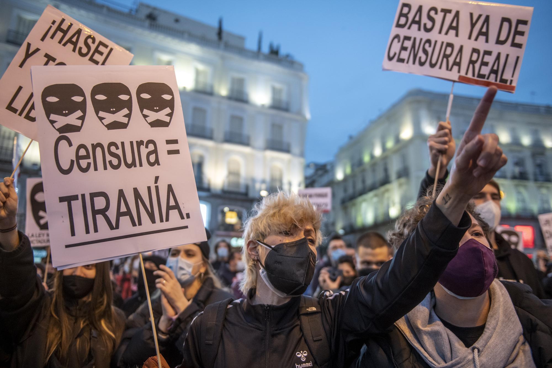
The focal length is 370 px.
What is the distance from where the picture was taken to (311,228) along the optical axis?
7.28 feet

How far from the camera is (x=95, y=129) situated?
213cm

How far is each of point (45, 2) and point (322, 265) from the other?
25.8 meters

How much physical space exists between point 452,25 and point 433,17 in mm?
161

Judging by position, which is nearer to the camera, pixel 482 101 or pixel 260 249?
pixel 482 101

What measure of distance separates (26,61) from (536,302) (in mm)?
3469

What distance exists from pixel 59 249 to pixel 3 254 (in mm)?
390

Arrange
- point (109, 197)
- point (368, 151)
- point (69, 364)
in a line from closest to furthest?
point (109, 197) → point (69, 364) → point (368, 151)

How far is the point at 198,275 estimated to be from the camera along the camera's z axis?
331 centimetres

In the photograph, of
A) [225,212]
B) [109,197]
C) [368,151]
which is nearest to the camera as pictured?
[109,197]

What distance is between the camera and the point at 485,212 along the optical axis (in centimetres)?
318

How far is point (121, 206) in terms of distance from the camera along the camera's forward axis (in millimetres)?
2061

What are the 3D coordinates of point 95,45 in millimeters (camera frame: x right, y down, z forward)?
(-1382, -1057, 2840)

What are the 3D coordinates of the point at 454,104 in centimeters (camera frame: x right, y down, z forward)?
(1464, -653, 3045)

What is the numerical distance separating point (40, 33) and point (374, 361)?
307 cm

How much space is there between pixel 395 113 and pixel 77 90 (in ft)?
110

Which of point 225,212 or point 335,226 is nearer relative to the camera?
point 225,212

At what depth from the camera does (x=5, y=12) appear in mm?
22203

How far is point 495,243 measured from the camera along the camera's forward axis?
3.09 m

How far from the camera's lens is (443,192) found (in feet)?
5.03

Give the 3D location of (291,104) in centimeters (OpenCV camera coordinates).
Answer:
(123, -655, 3044)

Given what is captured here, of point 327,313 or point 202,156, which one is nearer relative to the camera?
point 327,313

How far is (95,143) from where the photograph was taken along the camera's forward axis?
211 centimetres
